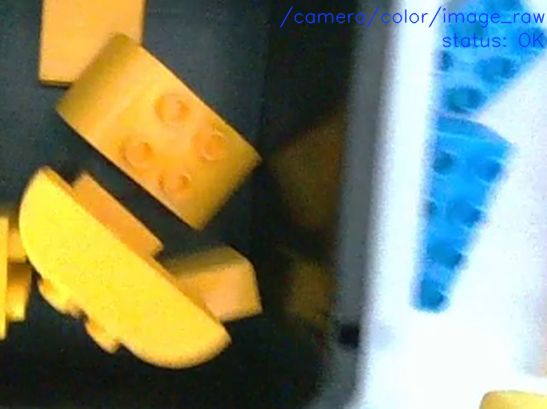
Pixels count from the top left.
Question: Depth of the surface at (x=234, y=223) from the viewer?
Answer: 0.241 metres.

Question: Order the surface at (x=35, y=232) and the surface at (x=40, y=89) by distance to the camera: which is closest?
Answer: The surface at (x=35, y=232).

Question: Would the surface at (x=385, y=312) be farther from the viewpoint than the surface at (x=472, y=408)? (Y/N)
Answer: N.

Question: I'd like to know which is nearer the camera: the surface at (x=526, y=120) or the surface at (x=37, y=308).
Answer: The surface at (x=37, y=308).

